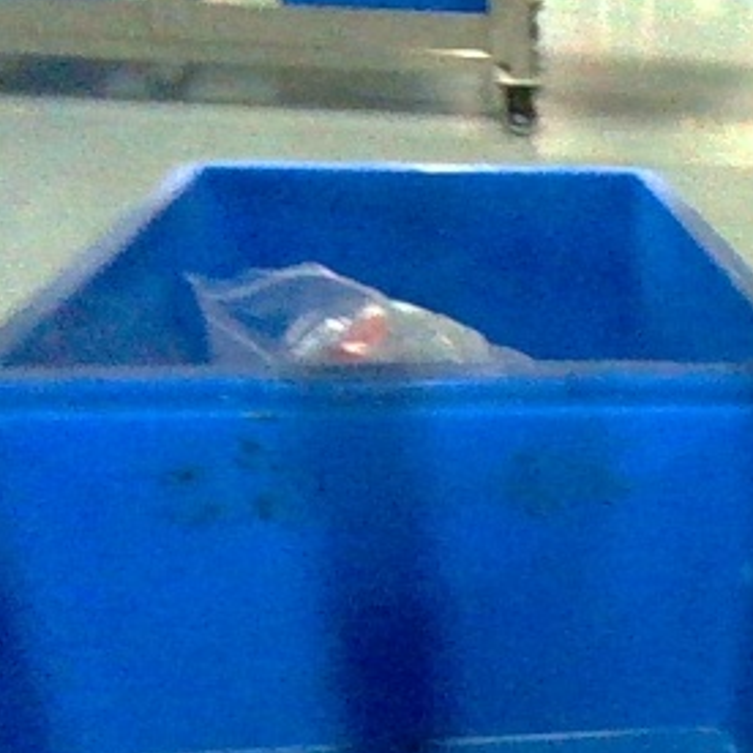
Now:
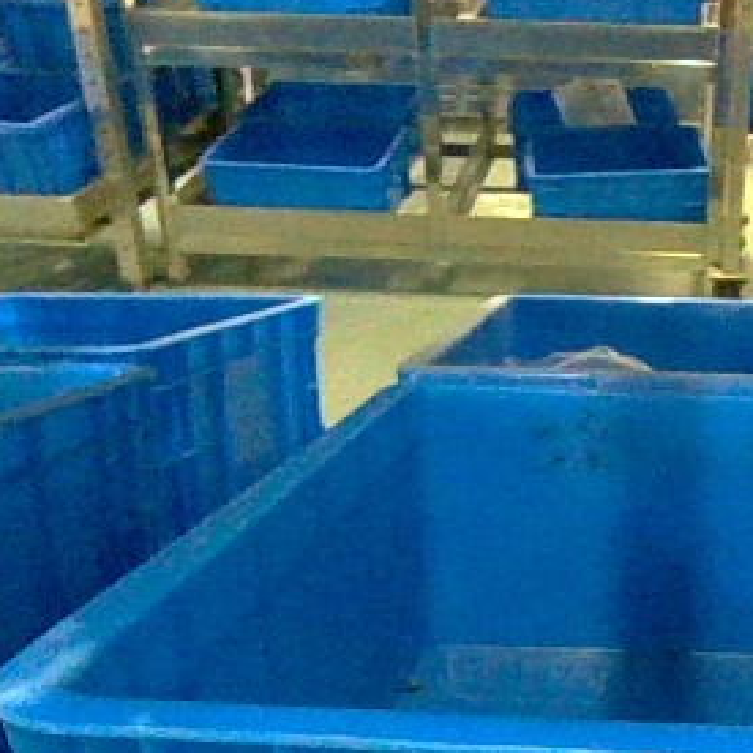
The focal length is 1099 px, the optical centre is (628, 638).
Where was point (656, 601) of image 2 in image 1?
[380, 683]
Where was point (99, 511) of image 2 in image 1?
out of view
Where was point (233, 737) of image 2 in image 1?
out of view
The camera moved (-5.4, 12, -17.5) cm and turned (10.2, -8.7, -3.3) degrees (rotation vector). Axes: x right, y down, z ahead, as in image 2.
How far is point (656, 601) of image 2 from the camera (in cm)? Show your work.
In image 1: (380, 683)
Lens distortion: small
Corrected for the turn = (380, 683) rotated by (-10.2, 8.7, 3.3) degrees = (540, 870)
Parallax in y = 870 − 601 = 269 px
Pixels from centre = 870 − 638 = 232 px
Depth = (focal length × move down − pixels from centre × move ahead) / parallax = (1099 × 12 − 232 × (-17.5)) / 269 = (13188 − (-4060)) / 269 = 17248 / 269 = 64.1 cm
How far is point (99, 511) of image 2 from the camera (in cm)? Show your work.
In image 1: out of view, so can't triangulate
Depth ≈ 58.5 cm
